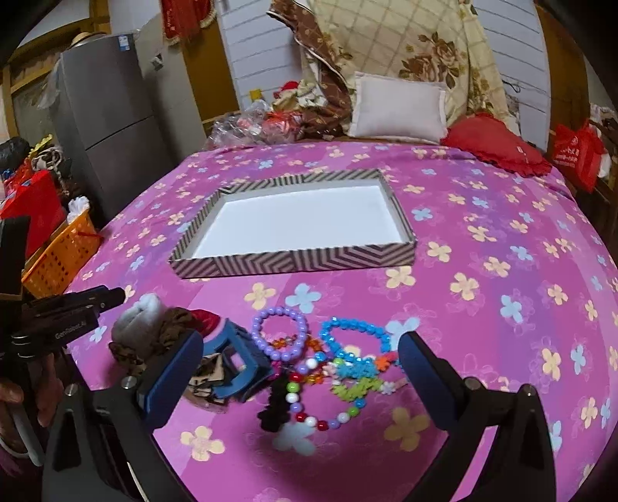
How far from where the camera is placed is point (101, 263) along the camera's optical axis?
0.432 meters

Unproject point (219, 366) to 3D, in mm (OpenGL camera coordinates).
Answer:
(-63, -81, -169)

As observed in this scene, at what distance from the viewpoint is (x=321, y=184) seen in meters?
0.438

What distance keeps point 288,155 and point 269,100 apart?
72.6cm

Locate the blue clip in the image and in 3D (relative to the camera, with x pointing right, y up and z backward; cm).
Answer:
(236, 363), at (-6.2, -9.9, -21.6)

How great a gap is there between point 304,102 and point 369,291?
3.202ft

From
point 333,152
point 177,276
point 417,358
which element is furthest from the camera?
point 333,152

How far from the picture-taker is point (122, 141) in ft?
3.121

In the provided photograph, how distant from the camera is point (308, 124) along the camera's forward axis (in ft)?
2.874

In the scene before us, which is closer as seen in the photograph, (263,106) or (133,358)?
(133,358)

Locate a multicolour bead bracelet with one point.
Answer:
(321, 406)

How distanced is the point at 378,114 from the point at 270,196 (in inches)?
26.46

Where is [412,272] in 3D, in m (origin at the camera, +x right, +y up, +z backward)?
(0.137, -0.010, -0.261)

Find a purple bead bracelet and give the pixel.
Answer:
(280,332)

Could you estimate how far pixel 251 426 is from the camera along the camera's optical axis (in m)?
0.167

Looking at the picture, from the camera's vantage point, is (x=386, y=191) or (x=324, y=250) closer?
(x=324, y=250)

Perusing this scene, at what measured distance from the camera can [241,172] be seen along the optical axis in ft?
2.065

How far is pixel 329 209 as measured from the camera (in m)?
0.388

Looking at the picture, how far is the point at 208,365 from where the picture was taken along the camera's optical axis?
16.9 centimetres

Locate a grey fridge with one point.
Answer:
(112, 128)

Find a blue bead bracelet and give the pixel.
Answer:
(355, 332)

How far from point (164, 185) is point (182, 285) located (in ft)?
1.938
